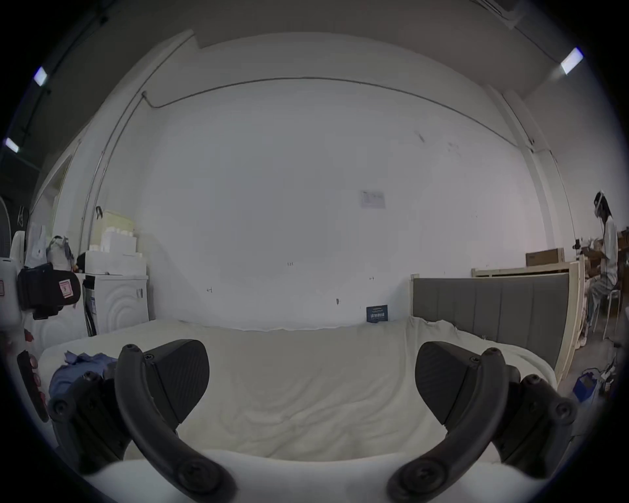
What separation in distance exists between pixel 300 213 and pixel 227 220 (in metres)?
0.583

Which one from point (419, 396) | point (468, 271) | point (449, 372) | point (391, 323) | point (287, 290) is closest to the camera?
point (449, 372)

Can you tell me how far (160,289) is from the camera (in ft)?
4.031

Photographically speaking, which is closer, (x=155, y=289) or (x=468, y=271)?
(x=155, y=289)

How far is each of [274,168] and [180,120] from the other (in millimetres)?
1507

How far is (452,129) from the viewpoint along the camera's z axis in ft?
5.608

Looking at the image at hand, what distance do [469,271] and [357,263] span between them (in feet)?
4.056

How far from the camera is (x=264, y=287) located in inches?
51.17

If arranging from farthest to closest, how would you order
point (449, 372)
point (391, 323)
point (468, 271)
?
point (468, 271), point (391, 323), point (449, 372)

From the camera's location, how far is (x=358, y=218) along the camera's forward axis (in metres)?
1.419

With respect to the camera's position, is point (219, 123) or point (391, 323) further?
point (219, 123)

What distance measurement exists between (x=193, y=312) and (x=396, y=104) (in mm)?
3050

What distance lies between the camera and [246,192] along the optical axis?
1384 millimetres

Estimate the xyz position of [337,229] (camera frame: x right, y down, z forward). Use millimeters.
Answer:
(174, -172, 1396)

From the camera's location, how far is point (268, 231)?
1358 millimetres

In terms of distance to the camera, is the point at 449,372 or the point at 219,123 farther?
the point at 219,123

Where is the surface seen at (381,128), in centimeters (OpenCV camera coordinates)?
(69.2, -126.6, 156.7)

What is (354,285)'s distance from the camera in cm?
134.8

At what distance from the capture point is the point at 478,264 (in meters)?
1.456

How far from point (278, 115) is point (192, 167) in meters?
0.973

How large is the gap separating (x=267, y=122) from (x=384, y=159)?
3.849ft

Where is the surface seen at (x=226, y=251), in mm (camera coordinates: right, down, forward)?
(-668, 0, 1317)

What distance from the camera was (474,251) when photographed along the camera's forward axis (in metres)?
1.473
